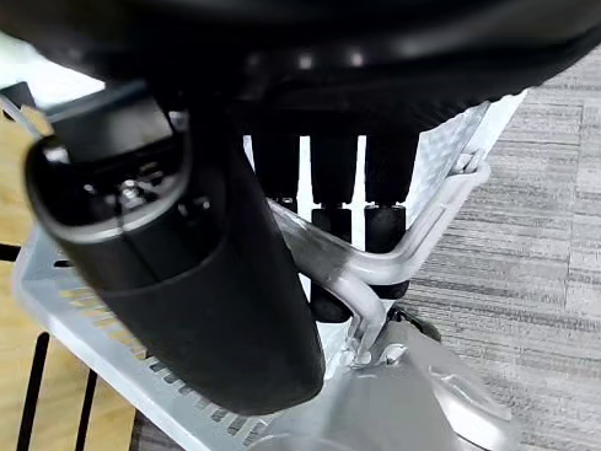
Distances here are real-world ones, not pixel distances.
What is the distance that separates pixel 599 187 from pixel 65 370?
0.779 metres

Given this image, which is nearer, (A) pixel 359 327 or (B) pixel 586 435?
(A) pixel 359 327

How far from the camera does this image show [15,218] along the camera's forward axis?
0.375 metres

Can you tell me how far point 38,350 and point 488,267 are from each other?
610mm

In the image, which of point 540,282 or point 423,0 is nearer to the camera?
point 423,0

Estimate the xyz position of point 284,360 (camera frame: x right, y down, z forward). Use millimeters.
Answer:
(-3, 28, 76)

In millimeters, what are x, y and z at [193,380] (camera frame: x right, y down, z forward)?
(-22, 31, 73)

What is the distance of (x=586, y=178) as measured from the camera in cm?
56.4

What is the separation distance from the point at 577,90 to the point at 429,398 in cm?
63.1

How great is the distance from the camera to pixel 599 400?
503mm

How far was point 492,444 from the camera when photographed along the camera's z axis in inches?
10.42

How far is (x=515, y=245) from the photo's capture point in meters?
0.570

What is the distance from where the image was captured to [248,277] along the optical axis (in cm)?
6.4

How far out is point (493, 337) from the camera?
0.552 meters

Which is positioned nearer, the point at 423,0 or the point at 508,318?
the point at 423,0

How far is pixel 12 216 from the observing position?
0.373 meters

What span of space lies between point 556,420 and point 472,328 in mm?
169

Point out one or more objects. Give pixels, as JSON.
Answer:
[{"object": "basket handle", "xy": [411, 254]}]
